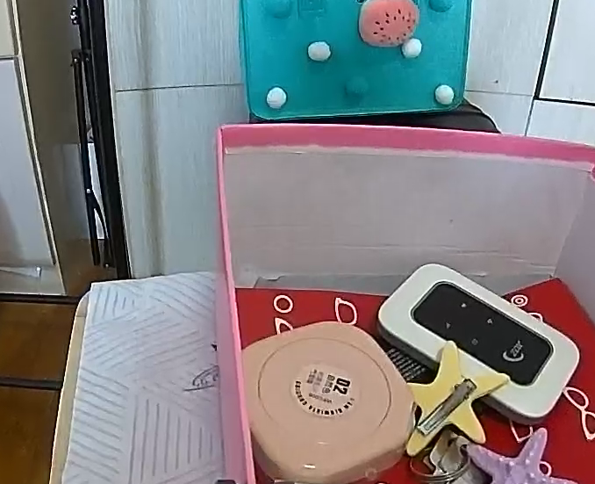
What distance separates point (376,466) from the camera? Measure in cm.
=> I'd estimate 25.4 centimetres.
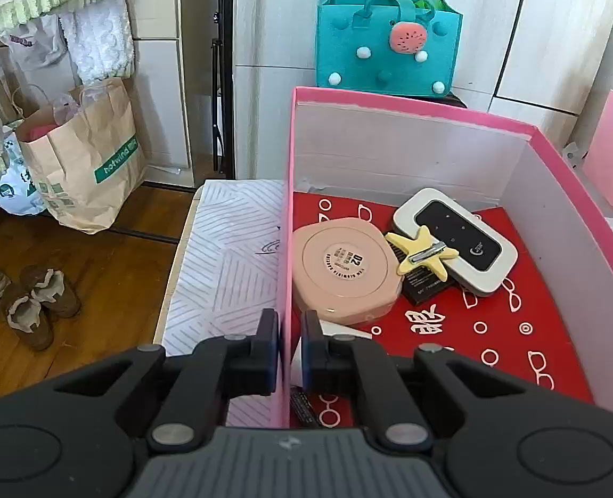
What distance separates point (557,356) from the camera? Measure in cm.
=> I'd estimate 22.2 centimetres.
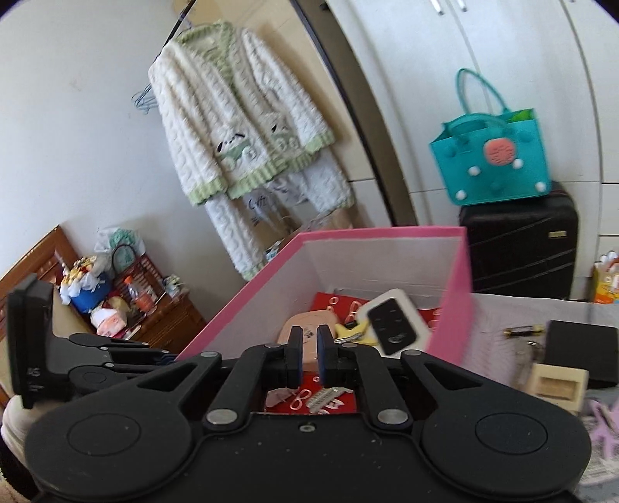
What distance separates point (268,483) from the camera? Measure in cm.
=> I'd estimate 3.7 centimetres.
